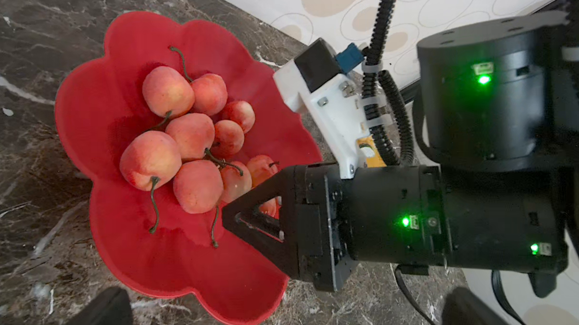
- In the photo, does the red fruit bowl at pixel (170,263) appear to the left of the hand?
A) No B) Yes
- B
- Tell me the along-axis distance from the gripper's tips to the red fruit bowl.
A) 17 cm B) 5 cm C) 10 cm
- C
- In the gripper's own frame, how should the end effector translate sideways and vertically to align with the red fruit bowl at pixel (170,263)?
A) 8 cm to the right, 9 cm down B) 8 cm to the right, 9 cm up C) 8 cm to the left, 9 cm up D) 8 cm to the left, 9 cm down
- D
